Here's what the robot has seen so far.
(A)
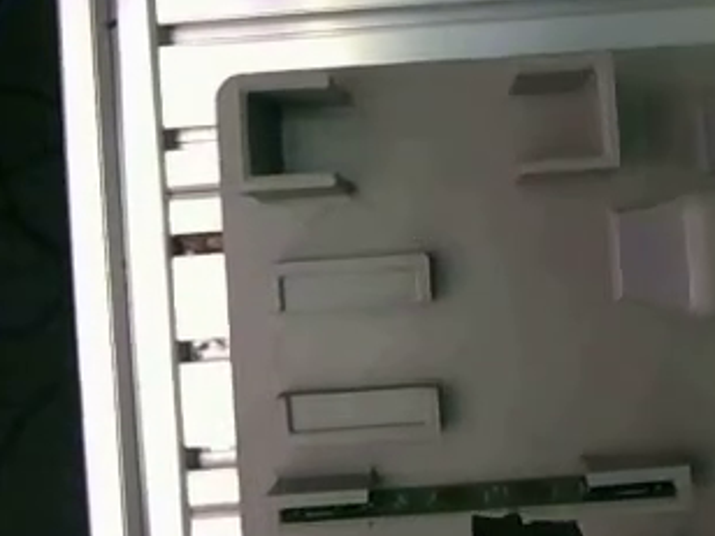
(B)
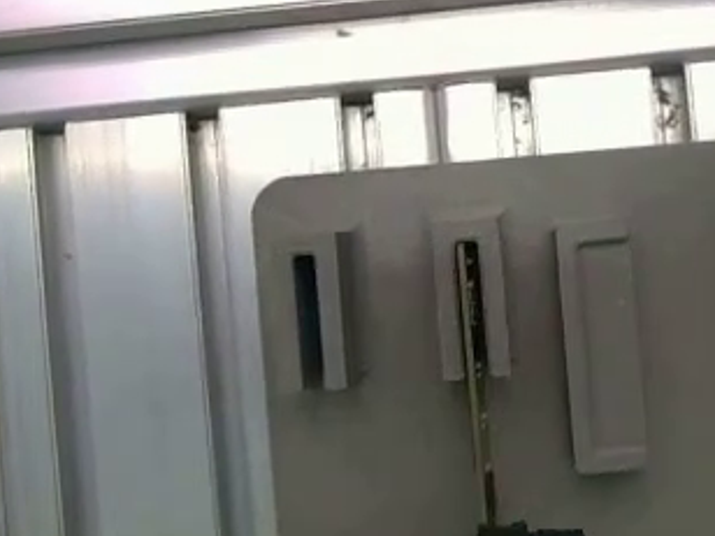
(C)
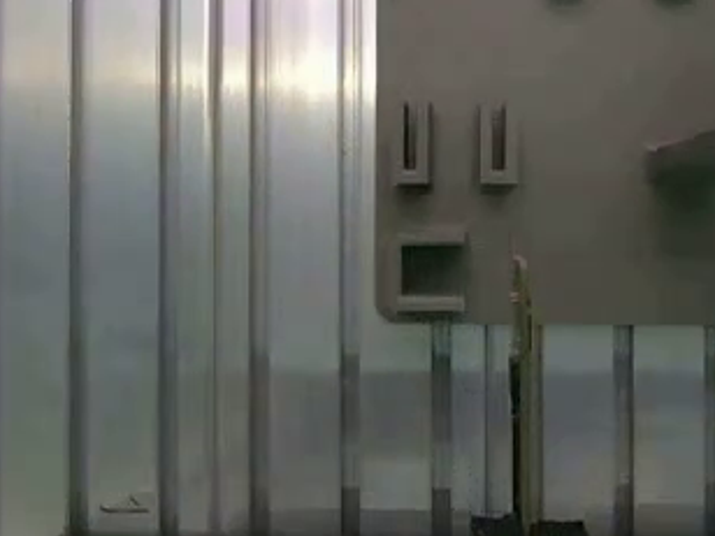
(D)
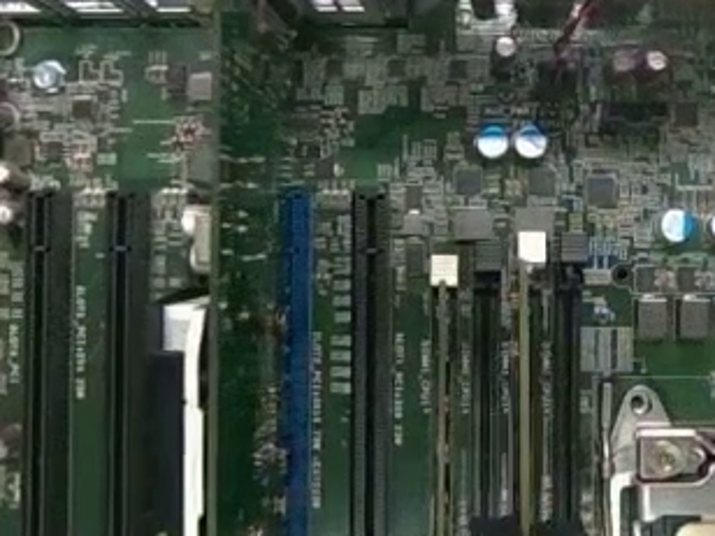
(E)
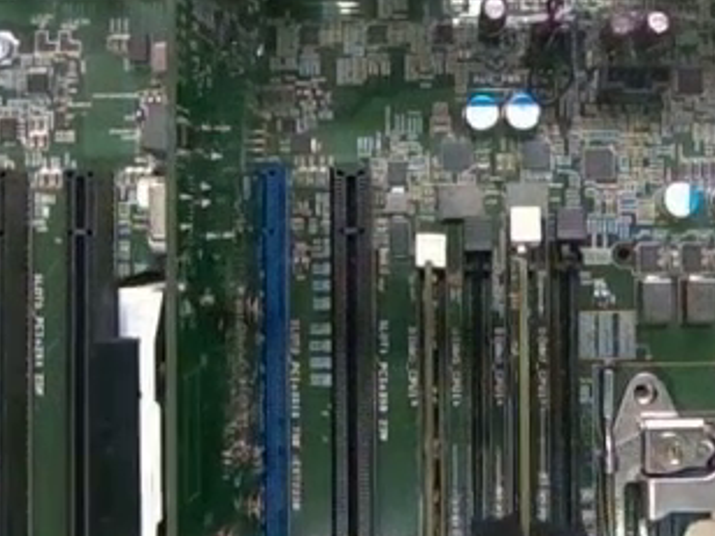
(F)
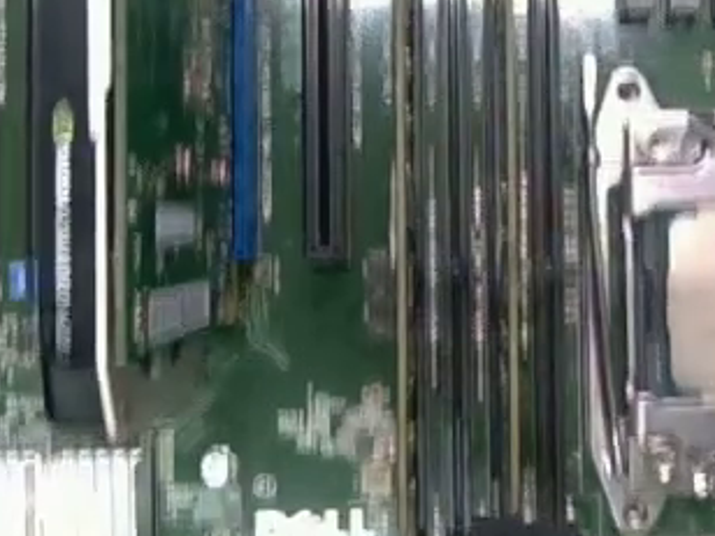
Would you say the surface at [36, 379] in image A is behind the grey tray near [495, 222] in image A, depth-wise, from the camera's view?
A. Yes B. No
A. Yes
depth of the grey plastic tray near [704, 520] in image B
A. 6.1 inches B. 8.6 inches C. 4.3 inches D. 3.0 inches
B. 8.6 inches
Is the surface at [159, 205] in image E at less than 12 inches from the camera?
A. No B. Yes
B. Yes
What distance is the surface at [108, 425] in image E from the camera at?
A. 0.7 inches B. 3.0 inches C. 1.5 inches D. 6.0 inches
D. 6.0 inches
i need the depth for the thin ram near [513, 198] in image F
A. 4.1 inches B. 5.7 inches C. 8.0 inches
C. 8.0 inches
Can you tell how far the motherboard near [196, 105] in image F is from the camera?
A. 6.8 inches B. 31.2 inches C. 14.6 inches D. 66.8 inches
A. 6.8 inches
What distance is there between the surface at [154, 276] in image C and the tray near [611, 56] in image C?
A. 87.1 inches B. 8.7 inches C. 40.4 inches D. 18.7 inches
B. 8.7 inches
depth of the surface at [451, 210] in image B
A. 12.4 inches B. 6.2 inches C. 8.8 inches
C. 8.8 inches
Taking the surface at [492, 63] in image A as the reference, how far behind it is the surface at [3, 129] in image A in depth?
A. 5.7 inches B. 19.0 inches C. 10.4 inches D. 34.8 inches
D. 34.8 inches
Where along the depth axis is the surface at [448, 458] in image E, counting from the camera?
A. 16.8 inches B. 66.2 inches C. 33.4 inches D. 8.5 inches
D. 8.5 inches
